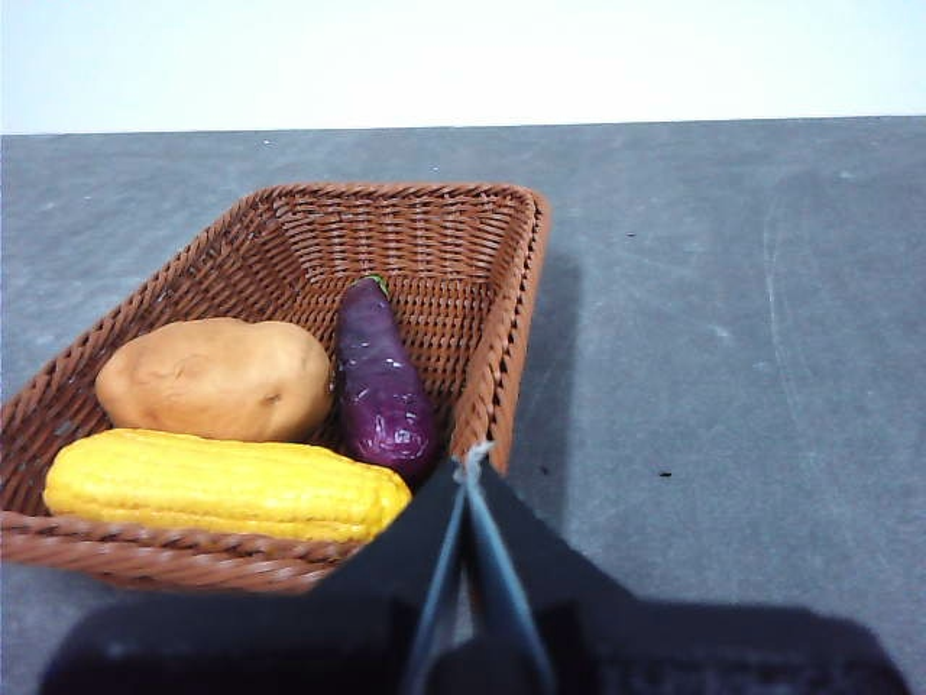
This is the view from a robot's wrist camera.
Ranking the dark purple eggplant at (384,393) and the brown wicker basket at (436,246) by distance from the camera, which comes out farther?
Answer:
The brown wicker basket.
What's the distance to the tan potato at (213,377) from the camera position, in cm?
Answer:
Roughly 24.9 cm.
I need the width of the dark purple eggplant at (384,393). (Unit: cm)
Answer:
Roughly 3.5 cm.
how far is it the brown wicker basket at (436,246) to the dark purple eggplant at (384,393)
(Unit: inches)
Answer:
Roughly 6.9 in.
